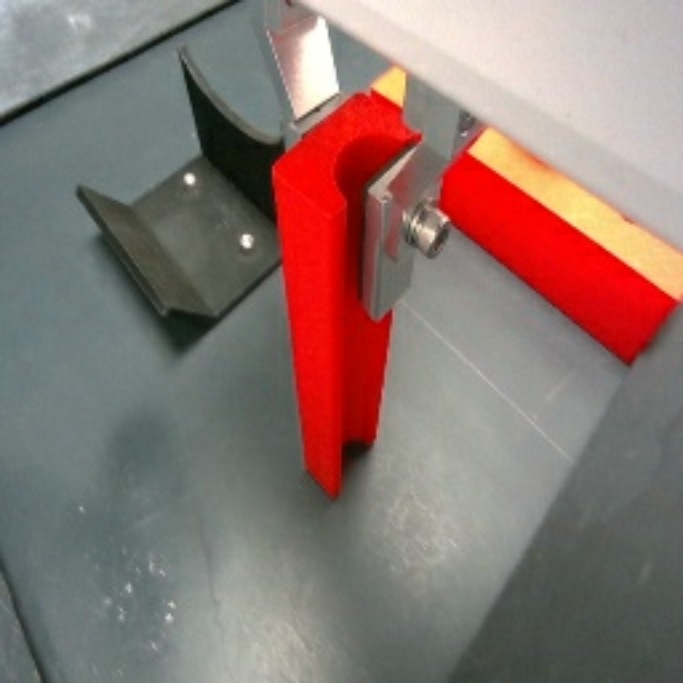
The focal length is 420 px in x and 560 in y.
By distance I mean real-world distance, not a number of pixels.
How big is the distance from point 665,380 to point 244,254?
0.269m

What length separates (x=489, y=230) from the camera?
29.9cm

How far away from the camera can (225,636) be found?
202 millimetres

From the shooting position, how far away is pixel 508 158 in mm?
279

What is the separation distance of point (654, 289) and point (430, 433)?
13.9 centimetres

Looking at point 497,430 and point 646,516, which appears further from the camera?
point 497,430

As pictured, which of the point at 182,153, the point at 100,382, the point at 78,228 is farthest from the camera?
the point at 182,153

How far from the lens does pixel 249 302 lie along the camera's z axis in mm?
293

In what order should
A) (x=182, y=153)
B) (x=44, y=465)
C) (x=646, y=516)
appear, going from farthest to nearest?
(x=182, y=153)
(x=44, y=465)
(x=646, y=516)

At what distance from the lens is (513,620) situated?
7.35 inches

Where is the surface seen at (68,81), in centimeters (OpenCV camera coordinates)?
(-26.7, -19.6, 41.4)

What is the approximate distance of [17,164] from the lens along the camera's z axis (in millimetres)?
368

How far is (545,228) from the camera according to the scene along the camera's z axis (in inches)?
10.41

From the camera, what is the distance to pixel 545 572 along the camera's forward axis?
0.193 metres

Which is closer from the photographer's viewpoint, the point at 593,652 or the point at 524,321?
the point at 593,652

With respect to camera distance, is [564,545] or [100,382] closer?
[564,545]

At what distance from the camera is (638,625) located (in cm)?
15.6

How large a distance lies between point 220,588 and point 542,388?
0.207 metres

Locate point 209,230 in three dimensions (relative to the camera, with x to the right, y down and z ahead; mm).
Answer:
(-94, -63, 315)

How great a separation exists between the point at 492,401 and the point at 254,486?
147mm

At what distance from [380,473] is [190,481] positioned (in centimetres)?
10.8

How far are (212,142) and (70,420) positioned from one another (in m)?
0.185

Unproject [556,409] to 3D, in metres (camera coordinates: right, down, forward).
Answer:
(0.135, 0.031, 0.251)
